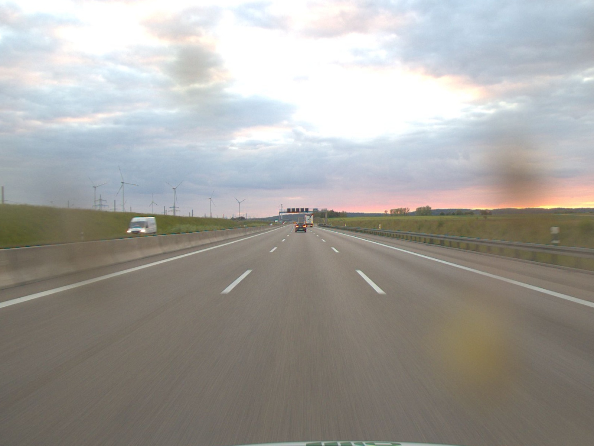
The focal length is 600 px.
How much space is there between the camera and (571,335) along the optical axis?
325 inches

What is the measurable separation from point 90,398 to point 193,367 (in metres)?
1.32

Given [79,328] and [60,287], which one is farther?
[60,287]

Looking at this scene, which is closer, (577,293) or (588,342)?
(588,342)

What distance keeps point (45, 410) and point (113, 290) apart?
8.55 meters

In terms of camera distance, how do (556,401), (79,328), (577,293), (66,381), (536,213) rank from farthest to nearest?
(536,213) → (577,293) → (79,328) → (66,381) → (556,401)

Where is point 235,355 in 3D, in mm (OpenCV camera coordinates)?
(-707, 1454, 6925)

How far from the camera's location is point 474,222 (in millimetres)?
44778

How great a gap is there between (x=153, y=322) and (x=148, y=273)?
8.74 m

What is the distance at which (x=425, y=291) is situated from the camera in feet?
43.8

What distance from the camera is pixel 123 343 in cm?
755

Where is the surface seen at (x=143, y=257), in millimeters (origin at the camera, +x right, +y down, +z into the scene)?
(-6130, 1330, 24255)

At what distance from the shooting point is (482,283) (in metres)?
15.3

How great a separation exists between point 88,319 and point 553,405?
22.4 ft

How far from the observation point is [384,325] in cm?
896

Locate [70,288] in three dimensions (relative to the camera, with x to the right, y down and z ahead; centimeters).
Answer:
(-502, 140, 1354)

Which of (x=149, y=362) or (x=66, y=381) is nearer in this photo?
(x=66, y=381)

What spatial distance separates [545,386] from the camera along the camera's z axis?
562cm

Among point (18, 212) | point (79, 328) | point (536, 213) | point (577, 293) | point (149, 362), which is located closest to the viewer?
point (149, 362)

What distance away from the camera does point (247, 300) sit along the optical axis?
1188cm

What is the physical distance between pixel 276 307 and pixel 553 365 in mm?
5412

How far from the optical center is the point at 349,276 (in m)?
17.1

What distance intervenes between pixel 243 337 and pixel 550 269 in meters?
15.2
